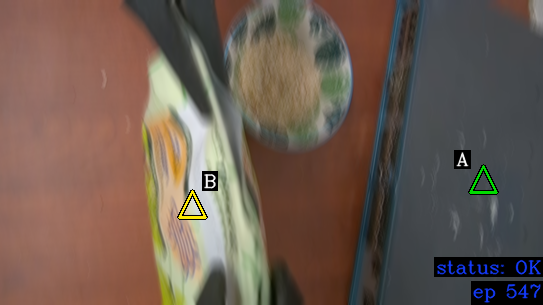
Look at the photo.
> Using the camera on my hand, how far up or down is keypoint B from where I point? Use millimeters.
Up 5 millimetres.
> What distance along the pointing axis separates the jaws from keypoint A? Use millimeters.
~202 millimetres.
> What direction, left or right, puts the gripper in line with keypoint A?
Right.
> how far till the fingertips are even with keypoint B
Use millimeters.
~29 millimetres.
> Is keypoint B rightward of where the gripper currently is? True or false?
False.
